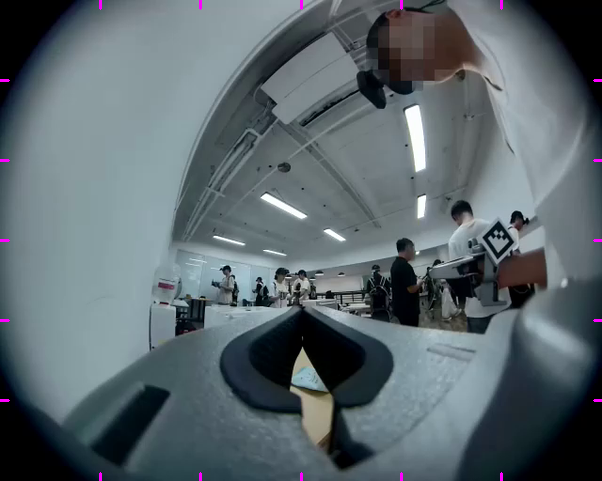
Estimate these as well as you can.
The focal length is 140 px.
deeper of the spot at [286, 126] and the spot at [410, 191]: spot at [410, 191]
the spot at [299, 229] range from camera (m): 6.04
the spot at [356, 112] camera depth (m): 1.34
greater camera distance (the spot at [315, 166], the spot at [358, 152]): spot at [315, 166]
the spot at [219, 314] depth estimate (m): 0.61
